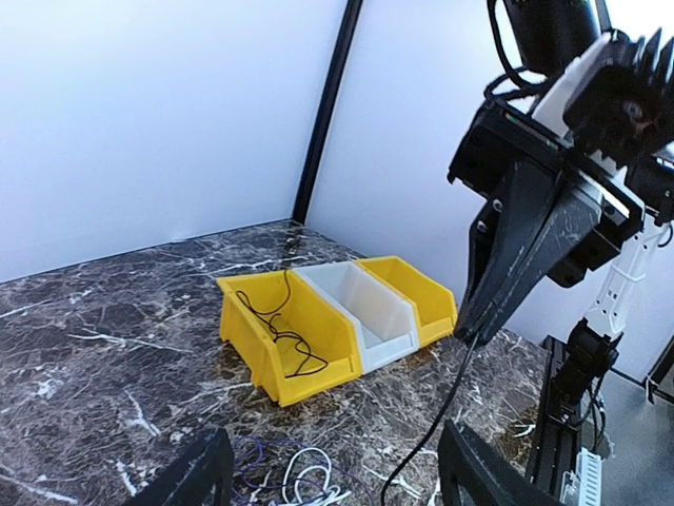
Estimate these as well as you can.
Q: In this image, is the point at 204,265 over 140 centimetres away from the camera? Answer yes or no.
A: No
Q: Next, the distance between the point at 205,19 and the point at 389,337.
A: 63.7 centimetres
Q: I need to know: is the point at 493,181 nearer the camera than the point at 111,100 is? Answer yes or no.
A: Yes
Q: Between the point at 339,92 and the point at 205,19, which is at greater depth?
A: The point at 339,92
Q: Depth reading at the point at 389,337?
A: 53.7 centimetres
